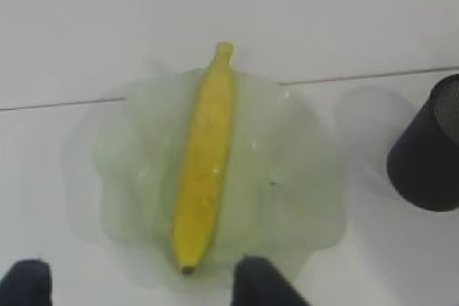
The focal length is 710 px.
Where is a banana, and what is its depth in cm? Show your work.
Position in the image: (212, 110)
Edge pixels: (185, 273), (226, 42)
Size in the image = √((226 - 185)² + (273 - 42)²) = 235 px
Real size ≈ 19.7 cm
Depth = focal length × real size / size in the image = 710 × 19.7 / 235 = 59.5 cm
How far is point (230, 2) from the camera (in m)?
0.768
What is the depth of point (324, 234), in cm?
60.3
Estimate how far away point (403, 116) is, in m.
0.701
